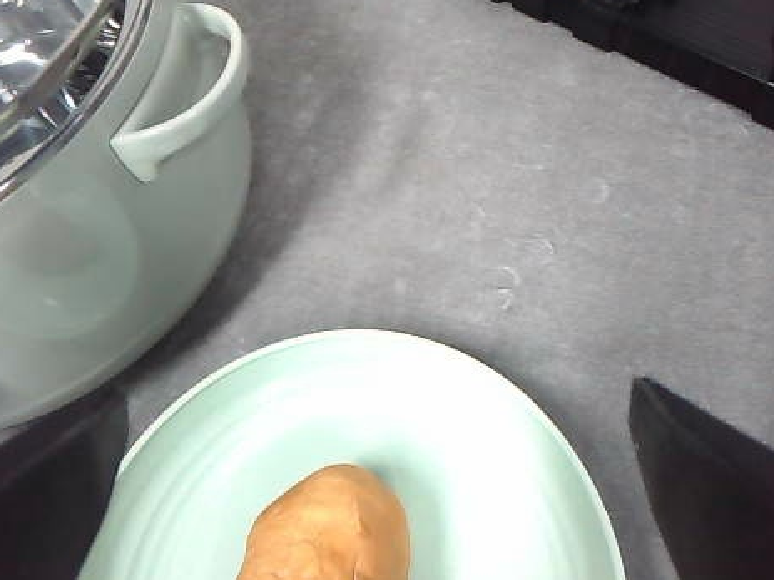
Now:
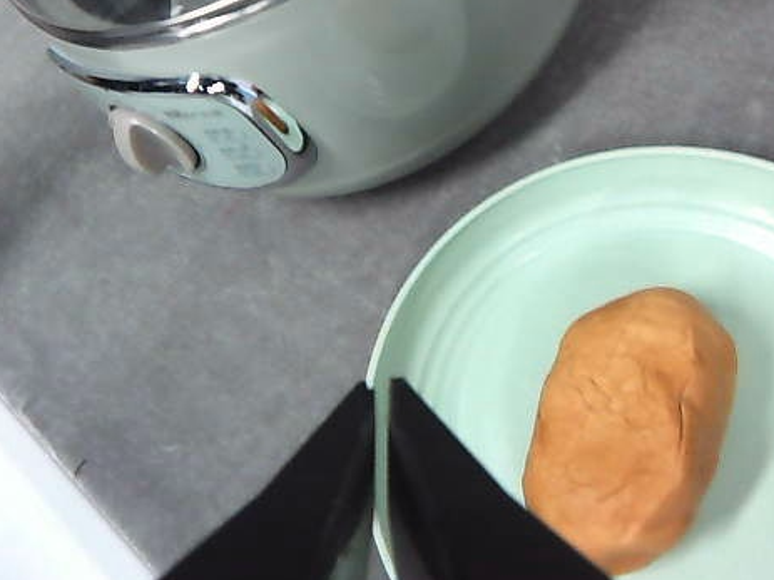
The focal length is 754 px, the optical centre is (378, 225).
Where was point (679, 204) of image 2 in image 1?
[347, 380]
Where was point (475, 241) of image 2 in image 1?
[167, 447]
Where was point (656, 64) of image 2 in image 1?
[317, 255]
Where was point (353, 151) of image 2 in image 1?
[30, 377]
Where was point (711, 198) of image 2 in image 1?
[371, 371]
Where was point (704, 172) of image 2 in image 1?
[362, 350]
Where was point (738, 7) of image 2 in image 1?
[375, 202]
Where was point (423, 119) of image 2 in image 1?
[100, 335]
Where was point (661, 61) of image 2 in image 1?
[321, 252]
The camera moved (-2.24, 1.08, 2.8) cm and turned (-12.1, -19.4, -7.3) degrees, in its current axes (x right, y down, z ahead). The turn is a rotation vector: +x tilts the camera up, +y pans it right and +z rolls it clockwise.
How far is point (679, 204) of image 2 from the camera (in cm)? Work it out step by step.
Match in image 1: (347, 380)
Lens distortion: small
Corrected for the turn = (347, 380) rotated by (12.1, 19.4, 7.3) degrees = (597, 232)
Shift in x = 597 − 679 = -82 px
Pixels from centre = 597 − 378 = 219 px
Depth = (focal length × move right − pixels from centre × move ahead) / shift = (754 × (-2.24) − 219 × 2.8) / (-82) = (-1688.96 − 613.2) / (-82) = -2302.16 / (-82) = 28.1 cm
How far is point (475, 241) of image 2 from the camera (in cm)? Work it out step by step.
Match in image 1: (167, 447)
Lens distortion: small
Corrected for the turn = (167, 447) rotated by (12.1, 19.4, 7.3) degrees = (416, 265)
Shift in x = 416 − 475 = -59 px
Pixels from centre = 416 − 378 = 38 px
Depth = (focal length × move right − pixels from centre × move ahead) / shift = (754 × (-2.24) − 38 × 2.8) / (-59) = (-1688.96 − 106.4) / (-59) = -1795.36 / (-59) = 30.4 cm
